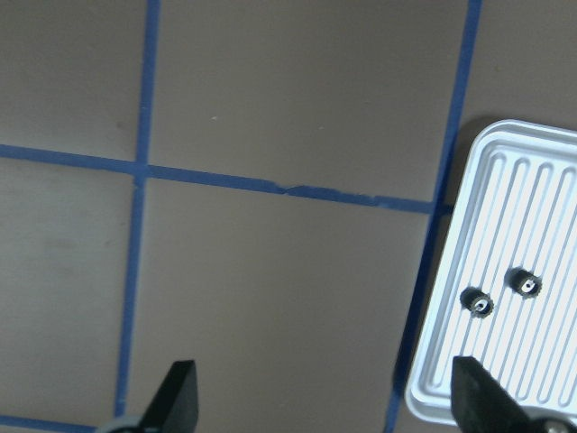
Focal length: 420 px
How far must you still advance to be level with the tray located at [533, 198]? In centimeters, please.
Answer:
18.3 cm
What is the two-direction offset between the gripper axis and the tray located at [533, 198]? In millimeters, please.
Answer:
182 mm to the right; 52 mm up
